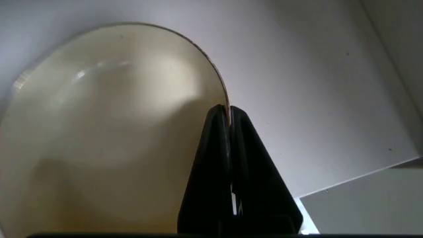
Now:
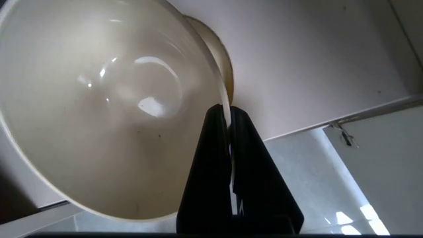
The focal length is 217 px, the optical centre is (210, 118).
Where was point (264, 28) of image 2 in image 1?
[258, 57]
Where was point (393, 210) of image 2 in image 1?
out of view
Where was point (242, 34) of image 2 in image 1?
[230, 61]
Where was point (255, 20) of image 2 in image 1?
[246, 46]
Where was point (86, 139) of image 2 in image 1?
out of view
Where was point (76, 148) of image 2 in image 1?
out of view
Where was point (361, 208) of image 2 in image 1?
out of view
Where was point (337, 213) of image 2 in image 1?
out of view
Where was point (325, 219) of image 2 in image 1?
out of view
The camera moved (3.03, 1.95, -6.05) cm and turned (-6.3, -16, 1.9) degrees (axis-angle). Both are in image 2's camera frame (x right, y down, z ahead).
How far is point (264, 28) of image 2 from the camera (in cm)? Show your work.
In image 1: (258, 57)
Lens distortion: small
Corrected for the turn = (258, 57) rotated by (6.3, 16, -1.9) degrees = (328, 19)
Disparity in x = 328 − 264 = 64 px
Pixels from centre = 328 − 210 = 118 px
Depth = (focal length × move right − pixels from centre × move ahead) / disparity = (217 × 3.03 − 118 × (-6.05)) / 64 = (657.51 − (-713.9)) / 64 = 1371.41 / 64 = 21.4 cm
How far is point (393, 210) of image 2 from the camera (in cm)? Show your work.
In image 1: out of view, so can't triangulate
Depth by eye ≈ 32.6 cm
